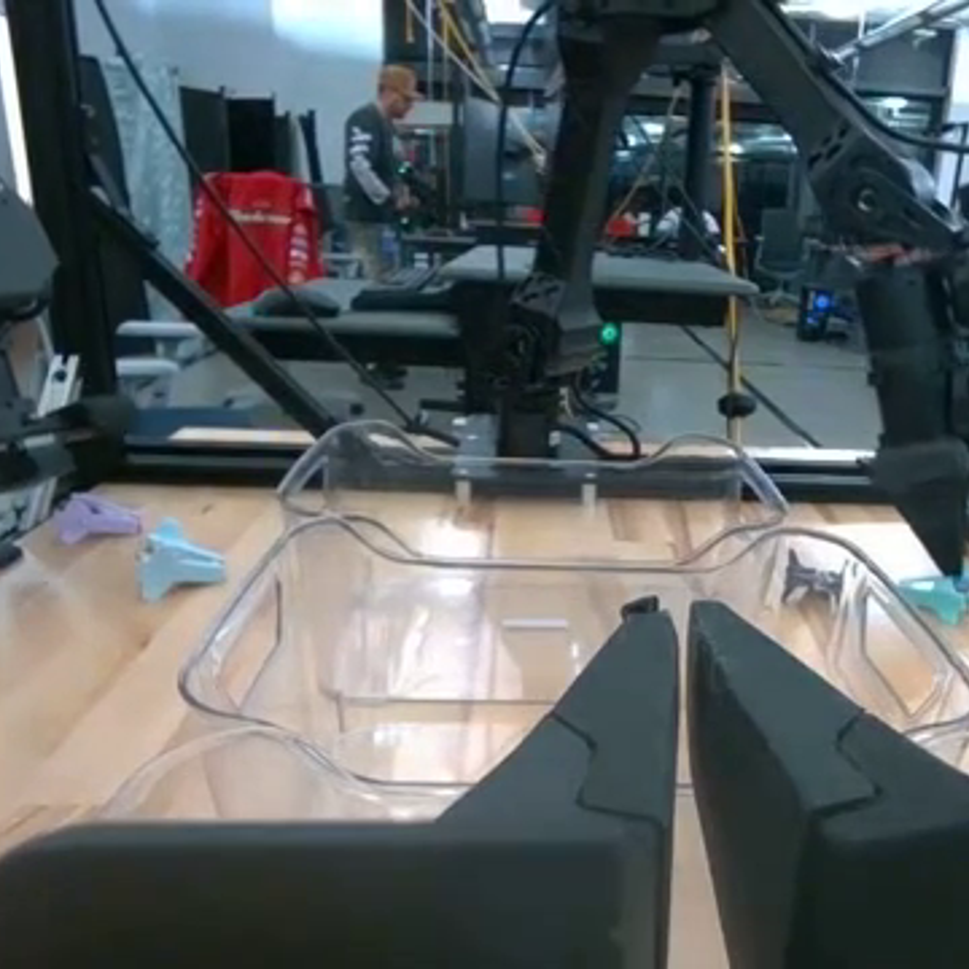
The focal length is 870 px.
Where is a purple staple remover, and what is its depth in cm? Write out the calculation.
Pixel: (90, 515)
Edges: (57, 521), (131, 511)
Span in pixels = √((131 - 57)² + (521 - 511)²) = 75 px
True span ≈ 5.2 cm
Distance = focal length × true span / span in pixels = 870 × 5.2 / 75 = 60.3 cm
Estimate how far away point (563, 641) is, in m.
0.516
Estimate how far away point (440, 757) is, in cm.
40.5
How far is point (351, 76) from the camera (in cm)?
408.4
